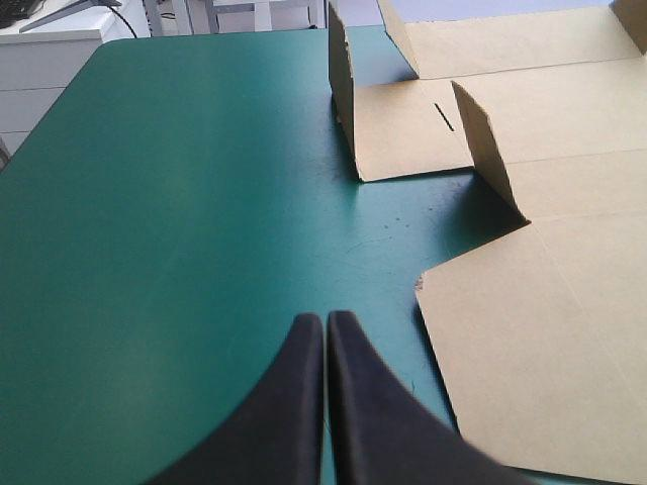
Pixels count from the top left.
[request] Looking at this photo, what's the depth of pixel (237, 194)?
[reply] Approximately 437 mm
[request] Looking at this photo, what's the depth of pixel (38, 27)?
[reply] Approximately 1275 mm
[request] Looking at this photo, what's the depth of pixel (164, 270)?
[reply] Approximately 371 mm
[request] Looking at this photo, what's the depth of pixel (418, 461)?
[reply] Approximately 62 mm
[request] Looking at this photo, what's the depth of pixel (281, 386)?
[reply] Approximately 84 mm
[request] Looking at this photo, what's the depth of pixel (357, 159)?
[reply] Approximately 464 mm
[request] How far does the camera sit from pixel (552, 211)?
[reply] Approximately 400 mm
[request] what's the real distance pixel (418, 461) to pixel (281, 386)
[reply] Approximately 28 mm
